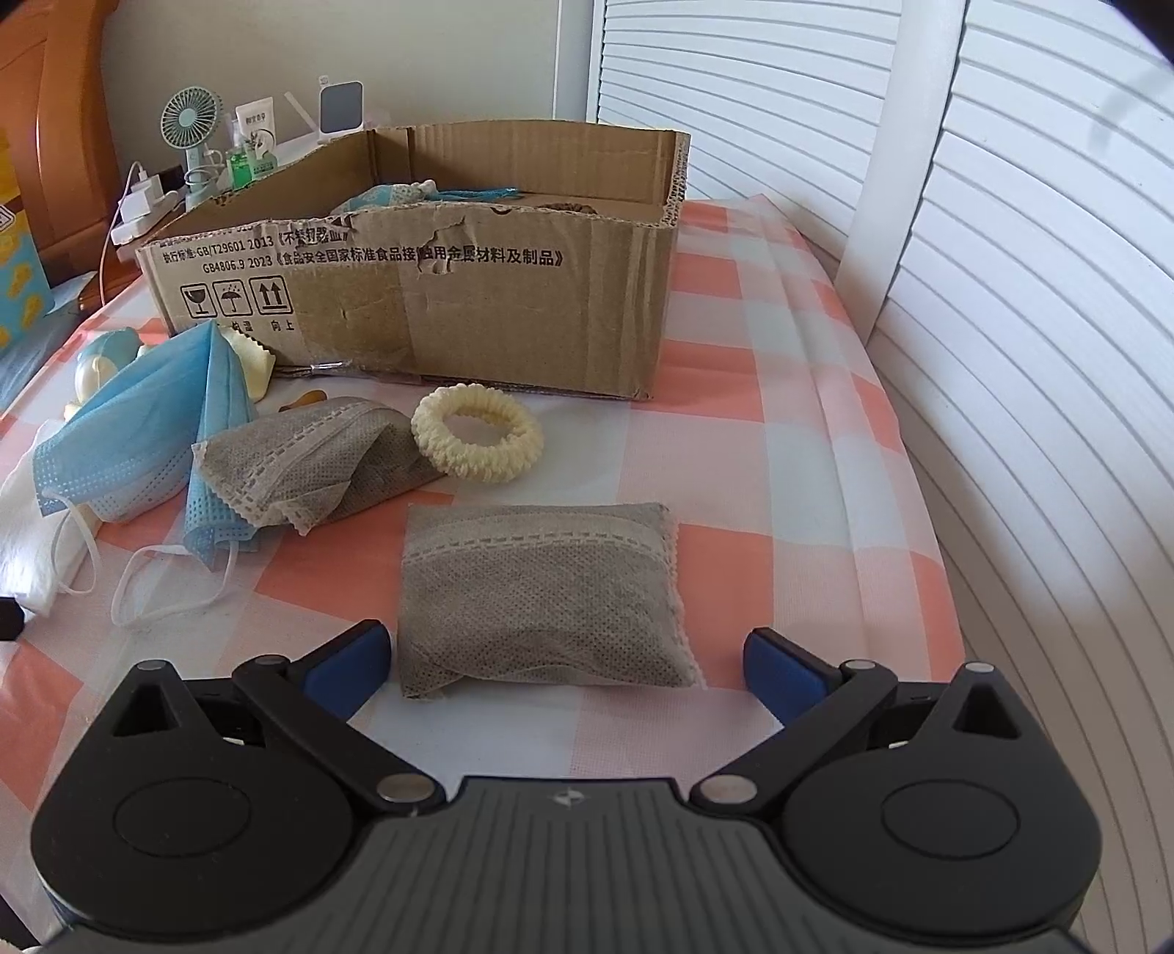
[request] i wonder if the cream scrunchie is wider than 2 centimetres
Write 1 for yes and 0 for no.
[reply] 1
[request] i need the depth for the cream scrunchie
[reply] 17.9 centimetres
